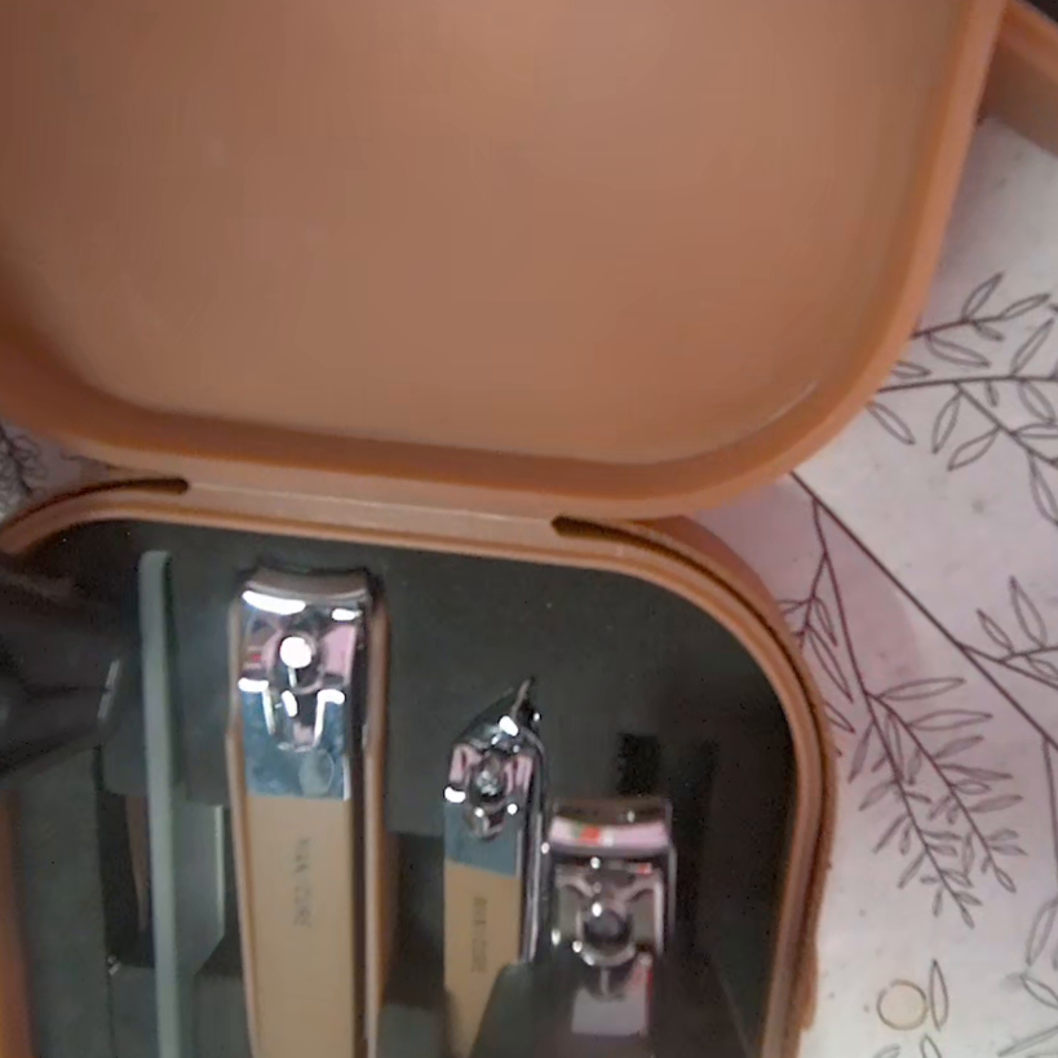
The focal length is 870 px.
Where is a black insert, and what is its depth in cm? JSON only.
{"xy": [650, 651], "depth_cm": 10.5}
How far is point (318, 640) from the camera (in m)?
0.102
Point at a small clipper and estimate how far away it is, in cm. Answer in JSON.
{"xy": [606, 889], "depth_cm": 9.6}
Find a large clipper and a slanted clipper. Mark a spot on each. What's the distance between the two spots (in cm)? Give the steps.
Large clipper: at (308, 840), depth ≈ 10.9 cm
Slanted clipper: at (491, 822), depth ≈ 10.8 cm
Difference in the image plane ≈ 2.3 cm
Depth difference = 10.9 - 10.8 = 0.1 cm
Total distance = √(difference in the image plane² + depth difference²) = √(2.3² + 0.1²) = 2.3 cm
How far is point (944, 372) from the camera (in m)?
0.105
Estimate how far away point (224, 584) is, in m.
0.106
